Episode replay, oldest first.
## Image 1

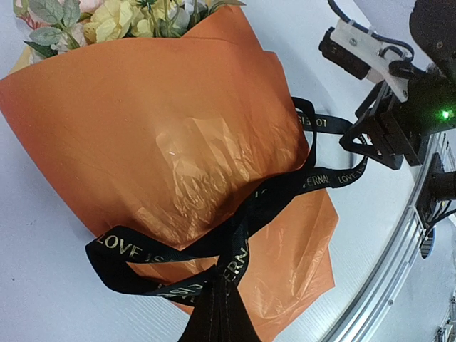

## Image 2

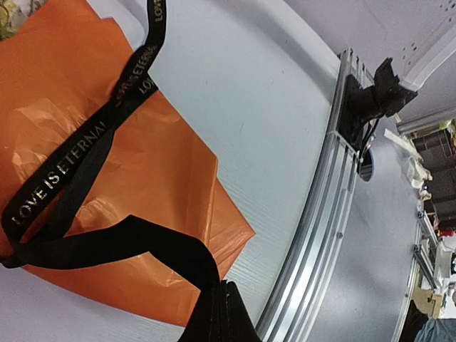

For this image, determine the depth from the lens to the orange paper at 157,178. It's roughly 8.5 in from the lens.
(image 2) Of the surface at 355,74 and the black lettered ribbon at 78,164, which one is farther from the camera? The surface at 355,74 is the more distant one.
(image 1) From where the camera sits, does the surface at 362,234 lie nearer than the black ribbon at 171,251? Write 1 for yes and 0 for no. 0
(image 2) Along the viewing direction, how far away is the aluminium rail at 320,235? 13.3 in from the camera.
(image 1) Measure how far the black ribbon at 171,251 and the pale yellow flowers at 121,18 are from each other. Looks like 7.6 in.
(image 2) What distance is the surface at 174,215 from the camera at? Looks like 8.5 in.
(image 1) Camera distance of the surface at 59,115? Around 5.7 in.
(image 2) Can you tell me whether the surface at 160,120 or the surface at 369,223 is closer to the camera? The surface at 160,120 is in front.
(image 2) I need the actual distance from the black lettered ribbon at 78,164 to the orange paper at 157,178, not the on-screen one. About 2.8 in, straight-line.
